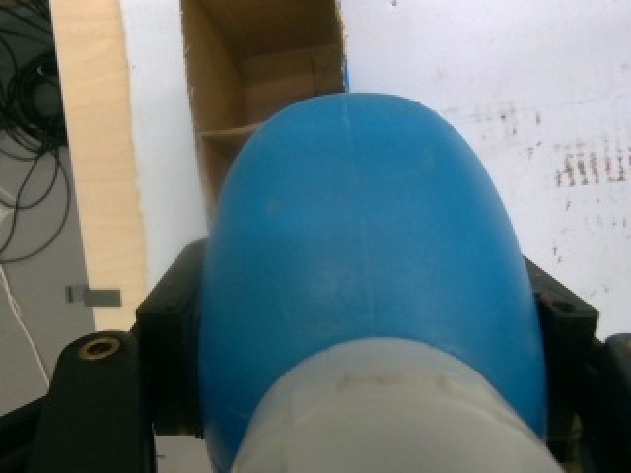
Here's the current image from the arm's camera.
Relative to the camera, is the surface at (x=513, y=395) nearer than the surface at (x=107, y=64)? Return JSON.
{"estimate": true}
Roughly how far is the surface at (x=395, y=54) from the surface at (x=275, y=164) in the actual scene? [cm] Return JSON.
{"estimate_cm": 37.8}
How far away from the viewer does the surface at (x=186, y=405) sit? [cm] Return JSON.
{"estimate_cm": 7.7}
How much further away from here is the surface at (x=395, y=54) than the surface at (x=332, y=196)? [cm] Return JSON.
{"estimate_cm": 33.6}
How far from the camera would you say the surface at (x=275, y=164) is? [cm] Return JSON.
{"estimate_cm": 8.2}
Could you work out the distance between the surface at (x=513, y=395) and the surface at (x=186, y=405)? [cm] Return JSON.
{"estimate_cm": 5.6}
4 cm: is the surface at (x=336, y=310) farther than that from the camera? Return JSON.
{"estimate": true}
